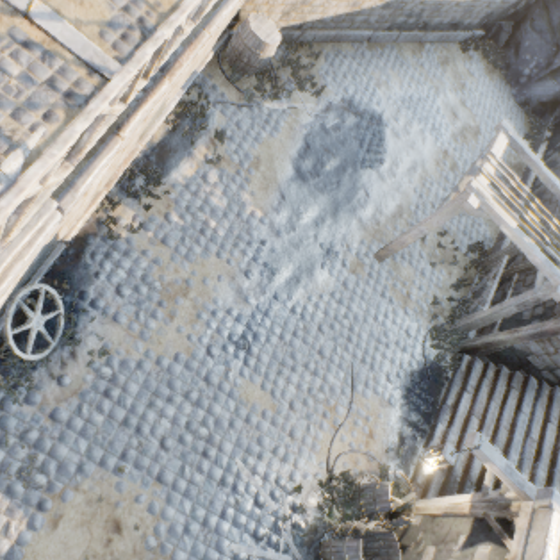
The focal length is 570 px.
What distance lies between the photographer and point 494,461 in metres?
9.17

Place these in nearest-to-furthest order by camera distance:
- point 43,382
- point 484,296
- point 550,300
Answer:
1. point 43,382
2. point 550,300
3. point 484,296

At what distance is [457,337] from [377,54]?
30.8 ft

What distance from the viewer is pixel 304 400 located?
37.2 ft

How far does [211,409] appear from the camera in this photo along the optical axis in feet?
33.1

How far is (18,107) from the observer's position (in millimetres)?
6692

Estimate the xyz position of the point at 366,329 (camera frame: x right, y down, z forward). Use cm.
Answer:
(194, 116, 1314)

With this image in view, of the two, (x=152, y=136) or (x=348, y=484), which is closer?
(x=348, y=484)

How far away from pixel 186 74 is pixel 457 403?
9.36 m

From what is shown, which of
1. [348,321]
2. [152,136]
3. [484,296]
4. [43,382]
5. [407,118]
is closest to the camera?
[43,382]

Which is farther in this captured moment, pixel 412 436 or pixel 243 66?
pixel 243 66

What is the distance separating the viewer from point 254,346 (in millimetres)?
11195

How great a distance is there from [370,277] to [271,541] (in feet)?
21.9

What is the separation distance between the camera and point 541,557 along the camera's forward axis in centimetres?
845

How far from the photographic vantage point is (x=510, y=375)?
1408cm

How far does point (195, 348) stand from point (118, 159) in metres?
3.60

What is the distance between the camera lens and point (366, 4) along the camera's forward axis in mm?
16503

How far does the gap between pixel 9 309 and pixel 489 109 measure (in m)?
18.3

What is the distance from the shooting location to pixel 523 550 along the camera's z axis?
8.71m

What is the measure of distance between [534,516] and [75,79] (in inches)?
369

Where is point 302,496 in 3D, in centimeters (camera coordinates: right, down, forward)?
(39, 405, 1038)

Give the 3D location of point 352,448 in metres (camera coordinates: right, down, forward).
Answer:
(1.44, 3.45, 11.49)

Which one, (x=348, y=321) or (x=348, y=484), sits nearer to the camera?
(x=348, y=484)
